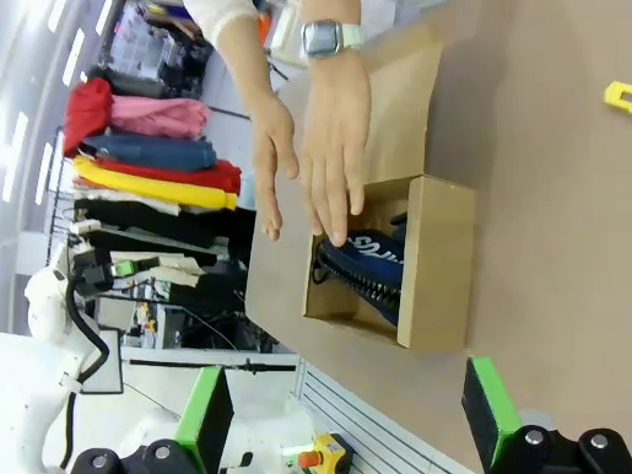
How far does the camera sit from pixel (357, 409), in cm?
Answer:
85.6 centimeters
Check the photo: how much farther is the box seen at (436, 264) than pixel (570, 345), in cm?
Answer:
10.1 centimeters
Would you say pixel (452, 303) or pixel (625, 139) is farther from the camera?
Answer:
pixel (452, 303)
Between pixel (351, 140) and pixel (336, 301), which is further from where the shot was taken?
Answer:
pixel (336, 301)
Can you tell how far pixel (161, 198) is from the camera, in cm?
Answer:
189.7 centimeters
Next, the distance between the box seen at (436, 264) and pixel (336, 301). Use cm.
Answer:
23.7 centimeters
